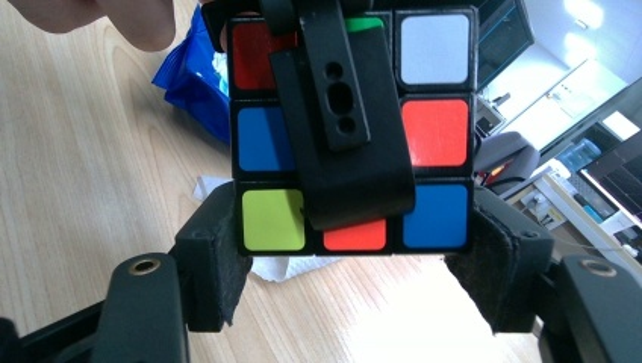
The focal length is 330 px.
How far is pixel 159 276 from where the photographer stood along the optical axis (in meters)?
0.06

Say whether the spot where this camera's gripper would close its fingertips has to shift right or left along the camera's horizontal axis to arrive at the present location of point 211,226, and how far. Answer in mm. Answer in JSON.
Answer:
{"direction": "left", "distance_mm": 32}

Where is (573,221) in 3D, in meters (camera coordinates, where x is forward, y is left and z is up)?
(1.315, -1.020, -0.163)

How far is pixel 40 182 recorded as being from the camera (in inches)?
5.97

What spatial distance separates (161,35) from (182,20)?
0.982 feet

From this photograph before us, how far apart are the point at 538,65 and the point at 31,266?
4.92 metres

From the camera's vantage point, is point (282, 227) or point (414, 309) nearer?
point (282, 227)

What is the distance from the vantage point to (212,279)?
0.225 ft

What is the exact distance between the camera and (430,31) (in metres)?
0.08

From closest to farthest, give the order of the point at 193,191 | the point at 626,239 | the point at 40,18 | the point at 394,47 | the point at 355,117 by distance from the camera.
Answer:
1. the point at 355,117
2. the point at 394,47
3. the point at 40,18
4. the point at 193,191
5. the point at 626,239

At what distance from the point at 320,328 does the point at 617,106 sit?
187.74 inches

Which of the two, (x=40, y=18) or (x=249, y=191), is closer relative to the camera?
(x=249, y=191)

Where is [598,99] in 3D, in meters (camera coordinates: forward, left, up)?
(3.656, -3.123, 0.921)

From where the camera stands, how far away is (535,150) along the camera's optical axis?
3270mm

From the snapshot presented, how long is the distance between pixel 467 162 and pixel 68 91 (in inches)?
8.93

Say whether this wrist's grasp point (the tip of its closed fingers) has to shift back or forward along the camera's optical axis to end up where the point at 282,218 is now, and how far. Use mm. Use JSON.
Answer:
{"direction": "back", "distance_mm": 24}

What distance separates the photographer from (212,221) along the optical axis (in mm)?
73

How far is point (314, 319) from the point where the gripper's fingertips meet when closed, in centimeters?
11.6

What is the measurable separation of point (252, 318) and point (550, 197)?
5.115 ft

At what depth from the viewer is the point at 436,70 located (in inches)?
3.17

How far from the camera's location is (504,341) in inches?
13.15

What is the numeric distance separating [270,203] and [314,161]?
28 mm

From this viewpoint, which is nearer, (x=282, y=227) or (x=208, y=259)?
(x=208, y=259)

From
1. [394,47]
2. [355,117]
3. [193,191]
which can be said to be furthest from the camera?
[193,191]

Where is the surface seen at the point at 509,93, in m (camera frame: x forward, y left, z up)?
(4.116, -2.385, 1.111)

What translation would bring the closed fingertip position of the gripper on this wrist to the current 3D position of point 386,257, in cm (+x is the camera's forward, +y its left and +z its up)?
(18.8, -5.2, -6.4)

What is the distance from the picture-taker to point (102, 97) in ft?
0.69
